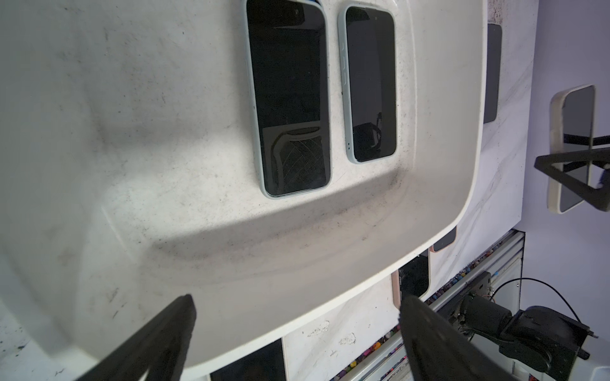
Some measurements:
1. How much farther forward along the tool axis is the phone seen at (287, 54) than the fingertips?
Approx. 5.9 inches.
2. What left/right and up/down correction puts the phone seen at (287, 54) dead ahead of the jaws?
Left by 0.5 inches, up by 4.0 inches.
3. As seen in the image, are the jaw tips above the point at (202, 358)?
Yes.
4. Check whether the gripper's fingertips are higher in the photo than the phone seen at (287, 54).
No.
